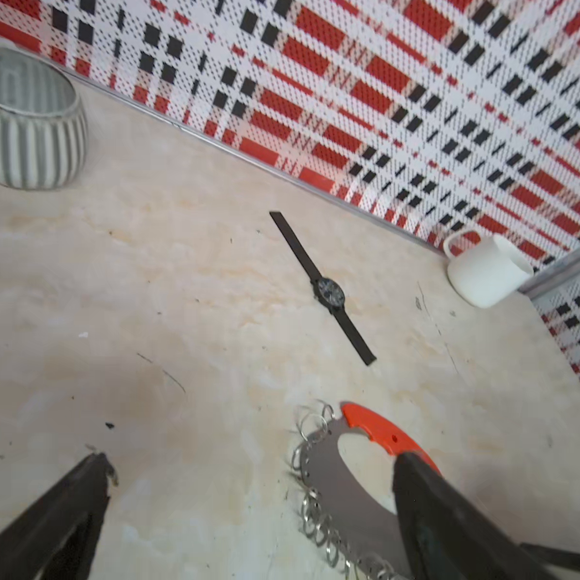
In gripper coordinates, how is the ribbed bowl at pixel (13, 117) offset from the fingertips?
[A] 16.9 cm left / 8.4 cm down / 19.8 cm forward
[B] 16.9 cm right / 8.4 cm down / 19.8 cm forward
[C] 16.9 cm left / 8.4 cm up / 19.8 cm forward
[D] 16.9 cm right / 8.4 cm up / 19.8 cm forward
C

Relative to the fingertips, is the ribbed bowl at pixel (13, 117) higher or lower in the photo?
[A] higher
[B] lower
A

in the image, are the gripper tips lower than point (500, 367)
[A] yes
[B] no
A

